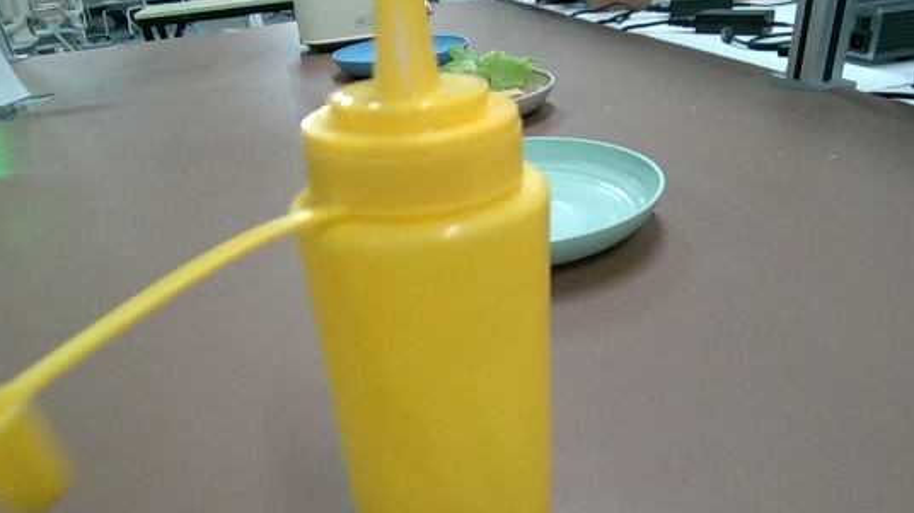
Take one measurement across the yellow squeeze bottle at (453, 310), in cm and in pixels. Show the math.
True size ≈ 4.6 cm
Endpoints: (315, 312), (547, 310)
Size in pixels = √((547 − 315)² + (312 − 310)²) = 232 px
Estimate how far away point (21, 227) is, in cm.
53.4
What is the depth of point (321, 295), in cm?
12.4
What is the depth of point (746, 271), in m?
0.361
